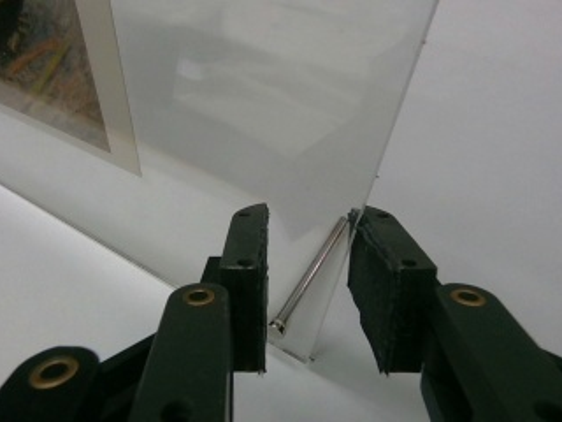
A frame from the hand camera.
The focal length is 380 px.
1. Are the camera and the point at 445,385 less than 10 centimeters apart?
Yes.
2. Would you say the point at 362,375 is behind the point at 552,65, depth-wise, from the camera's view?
No.
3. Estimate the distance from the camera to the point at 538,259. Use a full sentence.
The distance between the lens and the point at 538,259 is 16.8 centimeters.
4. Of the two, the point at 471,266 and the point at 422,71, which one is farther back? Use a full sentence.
Between the point at 471,266 and the point at 422,71, the greater distance from the camera belongs to the point at 422,71.
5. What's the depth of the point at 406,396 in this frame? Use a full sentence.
The distance from the camera to the point at 406,396 is 13.5 centimeters.
